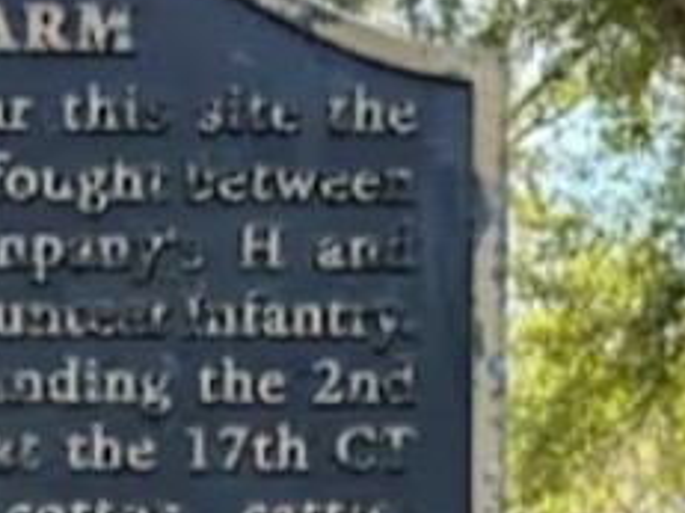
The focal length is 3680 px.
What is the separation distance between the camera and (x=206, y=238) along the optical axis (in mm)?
5809

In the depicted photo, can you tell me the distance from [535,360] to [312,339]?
42.7ft

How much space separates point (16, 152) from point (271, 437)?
0.61 m

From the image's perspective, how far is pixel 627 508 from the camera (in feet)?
92.7

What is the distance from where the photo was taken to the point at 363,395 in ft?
19.0

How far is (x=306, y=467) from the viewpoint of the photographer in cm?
576

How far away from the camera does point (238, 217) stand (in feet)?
19.1

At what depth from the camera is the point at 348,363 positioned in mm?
5788

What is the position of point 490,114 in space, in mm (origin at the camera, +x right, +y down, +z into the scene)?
(236, -227, 5861)

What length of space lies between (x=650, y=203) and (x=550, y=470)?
79.3 inches

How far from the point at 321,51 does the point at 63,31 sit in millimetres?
413

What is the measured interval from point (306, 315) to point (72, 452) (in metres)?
0.43

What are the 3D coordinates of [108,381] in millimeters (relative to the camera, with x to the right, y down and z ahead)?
(-367, 195, 5752)

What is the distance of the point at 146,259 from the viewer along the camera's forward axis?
5796mm

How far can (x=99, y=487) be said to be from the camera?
574cm

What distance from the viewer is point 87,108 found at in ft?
19.2

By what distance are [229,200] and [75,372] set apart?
37 centimetres

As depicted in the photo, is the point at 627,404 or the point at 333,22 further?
the point at 627,404

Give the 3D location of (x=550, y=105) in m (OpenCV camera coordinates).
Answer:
(1.01, -0.74, 18.02)
